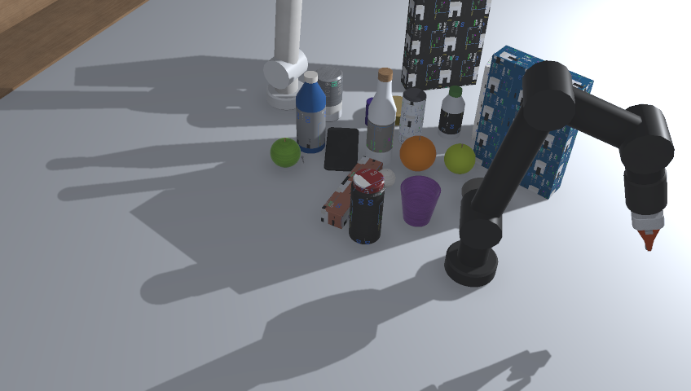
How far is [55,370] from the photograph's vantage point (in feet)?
3.731

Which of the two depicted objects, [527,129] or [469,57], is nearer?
[527,129]

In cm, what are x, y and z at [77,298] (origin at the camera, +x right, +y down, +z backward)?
(-48.6, 18.7, -124.8)

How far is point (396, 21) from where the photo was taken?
2.055m

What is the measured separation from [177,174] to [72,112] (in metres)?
0.365

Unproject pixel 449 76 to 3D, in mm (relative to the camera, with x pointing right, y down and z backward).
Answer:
(267, -307, -1774)

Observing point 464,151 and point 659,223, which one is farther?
point 464,151

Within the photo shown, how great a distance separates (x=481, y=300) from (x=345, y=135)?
542 millimetres

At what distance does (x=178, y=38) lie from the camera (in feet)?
6.365

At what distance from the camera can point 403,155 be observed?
1.510 m

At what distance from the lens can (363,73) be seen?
183.6cm

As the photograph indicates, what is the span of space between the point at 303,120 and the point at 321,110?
0.046 metres

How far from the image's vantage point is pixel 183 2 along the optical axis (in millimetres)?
2099

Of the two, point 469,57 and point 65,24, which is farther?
point 65,24

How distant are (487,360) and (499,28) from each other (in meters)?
1.185

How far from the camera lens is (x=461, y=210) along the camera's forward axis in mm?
1246

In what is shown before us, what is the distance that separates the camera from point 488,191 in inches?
46.02

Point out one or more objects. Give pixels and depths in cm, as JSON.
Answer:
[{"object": "bottle", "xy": [310, 115], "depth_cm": 150.6}, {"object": "cup", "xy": [419, 192], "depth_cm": 143.0}]
